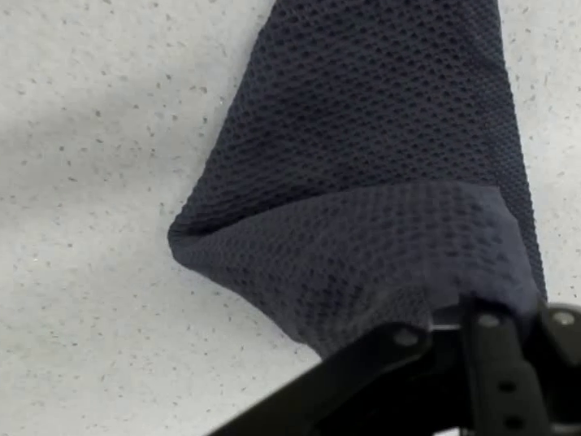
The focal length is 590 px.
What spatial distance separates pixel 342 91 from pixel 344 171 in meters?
0.037

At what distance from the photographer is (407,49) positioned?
25.2cm

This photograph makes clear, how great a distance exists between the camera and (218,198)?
0.293 m

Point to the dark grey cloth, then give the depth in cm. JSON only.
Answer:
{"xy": [388, 92], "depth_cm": 26.0}

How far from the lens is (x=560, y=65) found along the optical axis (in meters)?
0.262

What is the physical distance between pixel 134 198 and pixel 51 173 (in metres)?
0.039

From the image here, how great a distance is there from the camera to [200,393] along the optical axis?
377 millimetres

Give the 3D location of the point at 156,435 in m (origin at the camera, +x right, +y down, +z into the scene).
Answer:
(-0.085, 0.140, 0.397)

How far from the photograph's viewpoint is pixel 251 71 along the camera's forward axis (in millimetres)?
269

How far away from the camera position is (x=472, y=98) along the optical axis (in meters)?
0.257

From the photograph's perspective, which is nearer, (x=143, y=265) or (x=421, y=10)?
(x=421, y=10)

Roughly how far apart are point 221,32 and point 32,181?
4.76 inches

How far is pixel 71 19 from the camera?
0.272 meters

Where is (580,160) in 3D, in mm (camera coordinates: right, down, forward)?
(147, -30, 284)

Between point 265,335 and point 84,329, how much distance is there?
10.1 cm

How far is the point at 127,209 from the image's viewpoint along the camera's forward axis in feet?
1.035

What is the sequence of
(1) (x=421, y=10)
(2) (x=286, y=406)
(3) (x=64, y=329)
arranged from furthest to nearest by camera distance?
1. (3) (x=64, y=329)
2. (1) (x=421, y=10)
3. (2) (x=286, y=406)

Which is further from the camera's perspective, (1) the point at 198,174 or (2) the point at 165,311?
(2) the point at 165,311
